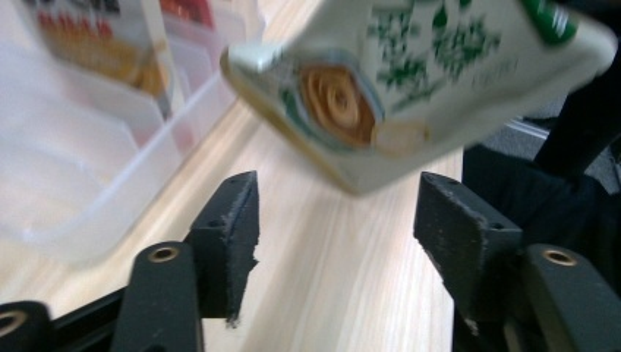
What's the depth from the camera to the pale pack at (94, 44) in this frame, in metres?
0.165 m
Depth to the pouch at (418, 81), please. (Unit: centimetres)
13.9 cm
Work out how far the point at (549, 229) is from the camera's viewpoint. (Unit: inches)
11.7 in
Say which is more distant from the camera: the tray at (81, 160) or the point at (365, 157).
the tray at (81, 160)
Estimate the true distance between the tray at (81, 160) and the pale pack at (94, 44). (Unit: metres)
0.087 m
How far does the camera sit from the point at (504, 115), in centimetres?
13.8 cm
